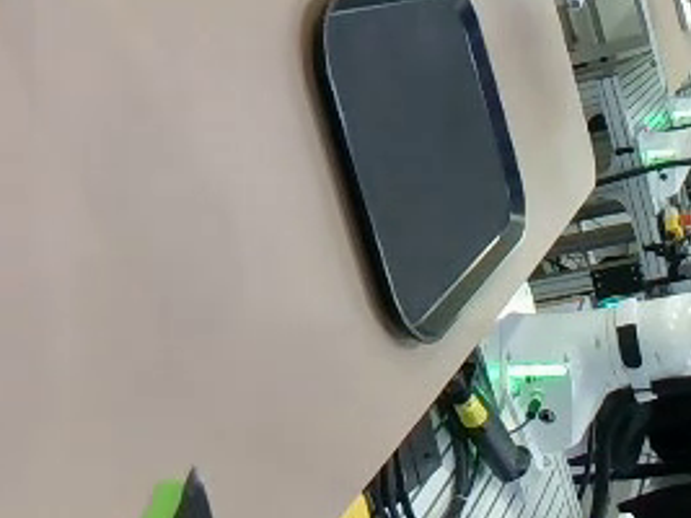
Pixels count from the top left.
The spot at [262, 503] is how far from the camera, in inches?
19.4 in
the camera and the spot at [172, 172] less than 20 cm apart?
No
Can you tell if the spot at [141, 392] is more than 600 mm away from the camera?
No
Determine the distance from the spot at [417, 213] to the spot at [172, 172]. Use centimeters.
28.5 cm
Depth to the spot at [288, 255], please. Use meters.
0.558 m
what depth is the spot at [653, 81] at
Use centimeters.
275.7 cm
